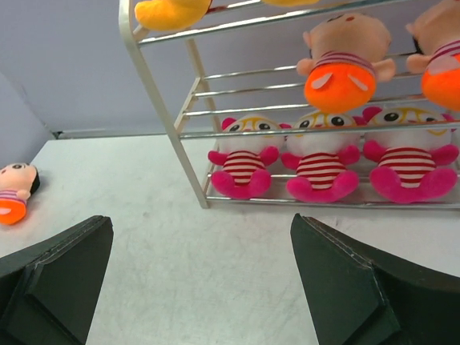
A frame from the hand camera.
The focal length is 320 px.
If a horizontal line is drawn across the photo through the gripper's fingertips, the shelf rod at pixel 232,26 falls above it.
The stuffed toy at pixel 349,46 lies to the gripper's right.
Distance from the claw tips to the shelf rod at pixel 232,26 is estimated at 279mm.
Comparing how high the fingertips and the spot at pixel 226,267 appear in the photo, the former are higher.
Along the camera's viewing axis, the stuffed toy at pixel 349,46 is 413mm out.
